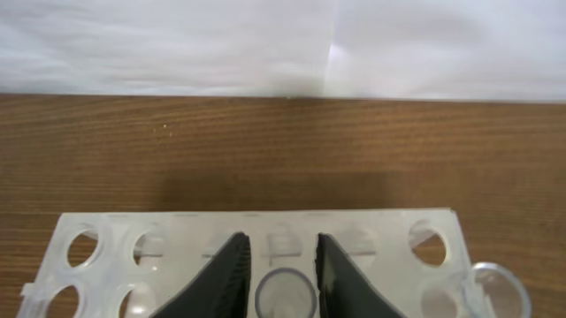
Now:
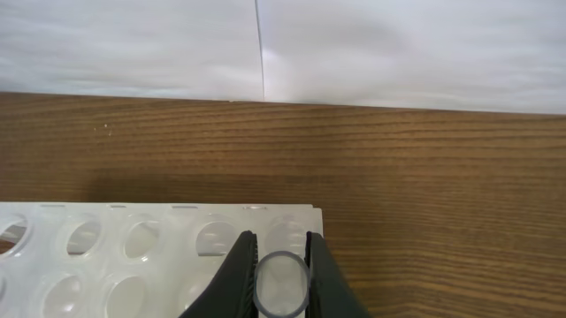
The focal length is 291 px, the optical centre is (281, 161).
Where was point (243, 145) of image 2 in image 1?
[308, 142]
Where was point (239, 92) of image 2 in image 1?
[298, 88]
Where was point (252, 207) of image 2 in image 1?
[384, 212]
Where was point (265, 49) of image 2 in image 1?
[333, 46]
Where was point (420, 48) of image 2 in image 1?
[496, 39]
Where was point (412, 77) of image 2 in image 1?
[481, 69]
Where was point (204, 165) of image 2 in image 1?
[271, 164]
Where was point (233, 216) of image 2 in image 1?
[369, 222]
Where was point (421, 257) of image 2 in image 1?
[502, 252]
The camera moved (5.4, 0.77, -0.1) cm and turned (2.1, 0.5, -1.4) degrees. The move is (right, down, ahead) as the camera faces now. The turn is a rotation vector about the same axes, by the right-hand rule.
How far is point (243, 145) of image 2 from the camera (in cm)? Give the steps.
Same point in image 1: (308, 142)
Lens distortion: small
Corrected for the turn = (308, 142) rotated by (-2.1, -0.5, 1.4) degrees = (306, 153)
Parallax in x = 306 - 243 = 63 px
Pixels from centre = 306 - 281 = 25 px
Depth = (focal length × move right - pixels from centre × move ahead) / parallax = (291 × 5.4 - 25 × (-0.1)) / 63 = (1571.4 - (-2.5)) / 63 = 1573.9 / 63 = 25.0 cm
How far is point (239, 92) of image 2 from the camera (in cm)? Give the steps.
Same point in image 1: (298, 88)
Lens distortion: small
Corrected for the turn = (298, 88) rotated by (-2.1, -0.5, 1.4) degrees = (297, 100)
Parallax in x = 297 - 239 = 58 px
Pixels from centre = 297 - 281 = 16 px
Depth = (focal length × move right - pixels from centre × move ahead) / parallax = (291 × 5.4 - 16 × (-0.1)) / 58 = (1571.4 - (-1.6)) / 58 = 1573 / 58 = 27.1 cm
